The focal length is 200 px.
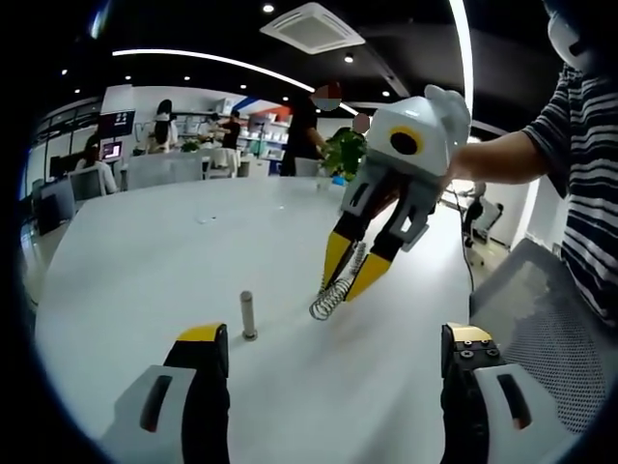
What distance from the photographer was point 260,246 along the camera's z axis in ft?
1.239

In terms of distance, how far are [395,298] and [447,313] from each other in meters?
0.095

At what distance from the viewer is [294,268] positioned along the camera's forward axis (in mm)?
332

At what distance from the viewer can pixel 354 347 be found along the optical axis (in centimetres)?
20.1

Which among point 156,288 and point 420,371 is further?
point 156,288

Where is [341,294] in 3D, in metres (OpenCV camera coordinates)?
(0.013, 0.047, 0.168)

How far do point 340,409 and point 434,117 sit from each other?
24.2cm

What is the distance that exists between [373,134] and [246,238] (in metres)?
0.332

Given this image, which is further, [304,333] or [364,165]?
[304,333]

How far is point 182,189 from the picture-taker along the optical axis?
0.703 m

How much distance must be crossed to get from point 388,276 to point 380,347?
171 mm

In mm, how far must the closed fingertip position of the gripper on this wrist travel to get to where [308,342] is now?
100

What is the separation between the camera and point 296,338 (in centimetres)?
19.9

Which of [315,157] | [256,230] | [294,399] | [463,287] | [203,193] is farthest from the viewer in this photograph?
[315,157]

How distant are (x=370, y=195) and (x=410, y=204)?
0.037 metres

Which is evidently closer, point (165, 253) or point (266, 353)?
point (266, 353)

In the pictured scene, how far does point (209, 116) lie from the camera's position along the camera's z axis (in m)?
3.346

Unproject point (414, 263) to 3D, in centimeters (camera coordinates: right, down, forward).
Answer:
(19.9, 5.7, 42.9)

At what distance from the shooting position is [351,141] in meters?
0.824

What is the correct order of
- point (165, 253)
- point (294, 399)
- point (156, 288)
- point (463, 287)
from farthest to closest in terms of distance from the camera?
point (463, 287)
point (165, 253)
point (156, 288)
point (294, 399)

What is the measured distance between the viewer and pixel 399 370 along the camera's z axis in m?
0.173

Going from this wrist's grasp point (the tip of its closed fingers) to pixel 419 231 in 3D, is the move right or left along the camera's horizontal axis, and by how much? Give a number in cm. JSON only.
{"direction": "right", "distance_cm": 7.5}

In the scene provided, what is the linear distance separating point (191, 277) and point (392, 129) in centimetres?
30.4

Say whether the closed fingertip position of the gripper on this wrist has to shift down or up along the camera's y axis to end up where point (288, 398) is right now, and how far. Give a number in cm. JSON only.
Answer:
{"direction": "down", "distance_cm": 7.7}

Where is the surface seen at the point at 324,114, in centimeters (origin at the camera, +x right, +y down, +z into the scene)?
(-4.4, -329.8, 474.2)

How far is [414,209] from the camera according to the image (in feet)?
0.544

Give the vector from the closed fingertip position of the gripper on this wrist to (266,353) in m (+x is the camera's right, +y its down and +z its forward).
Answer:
(-0.062, 0.055, 0.057)
